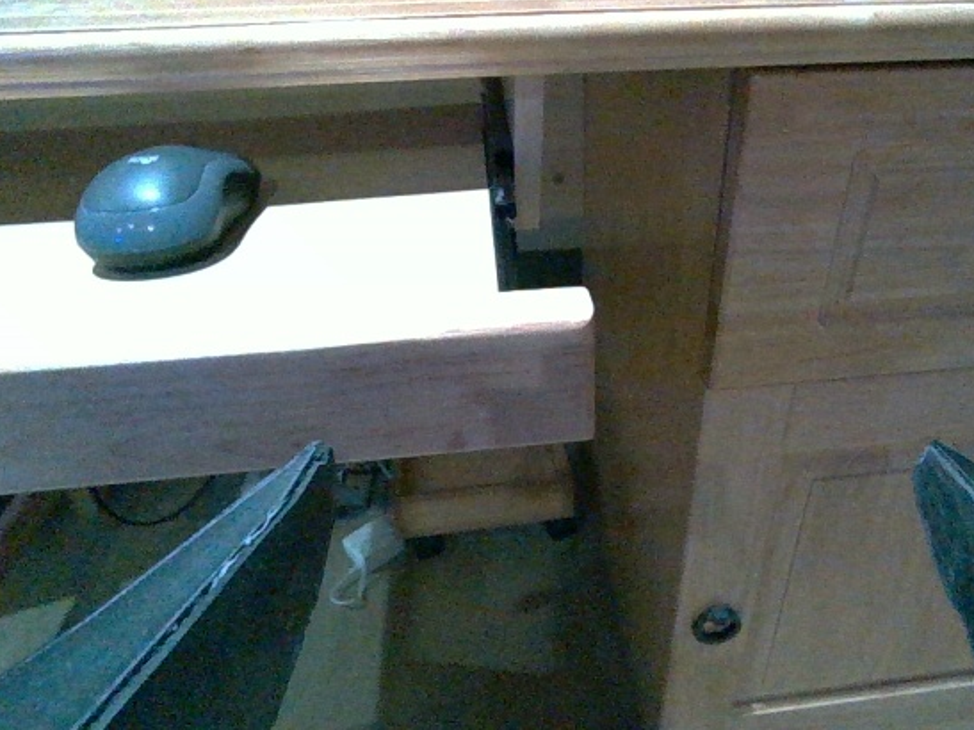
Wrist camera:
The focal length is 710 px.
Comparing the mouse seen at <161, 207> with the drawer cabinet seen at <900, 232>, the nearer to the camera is the mouse.
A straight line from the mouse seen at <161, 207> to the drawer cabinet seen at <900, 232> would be 0.36 m long.
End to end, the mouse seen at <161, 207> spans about 0.08 m.
